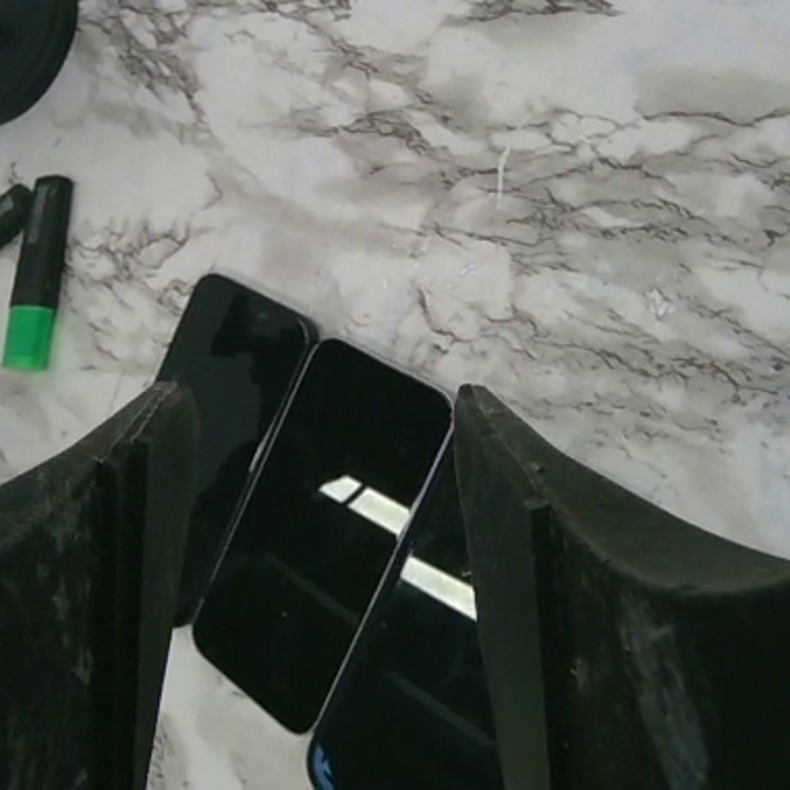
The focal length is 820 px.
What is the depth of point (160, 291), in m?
0.40
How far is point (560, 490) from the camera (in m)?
0.09
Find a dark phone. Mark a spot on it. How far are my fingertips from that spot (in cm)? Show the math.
Where the fingertips would meet: at (320, 405), depth ≈ 14.9 cm
Dark phone: at (357, 446), depth ≈ 32.0 cm
Ahead = object depth − fingertip depth = 32.0 − 14.9 = 17.1 cm
Right of the fingertips ≈ 0.8 cm
Down from the fingertips ≈ 3.9 cm
Distance = √(ahead² + right² + down²) = √(17.1² + 0.8² + 3.9²) = 17.6 cm
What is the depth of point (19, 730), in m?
0.07
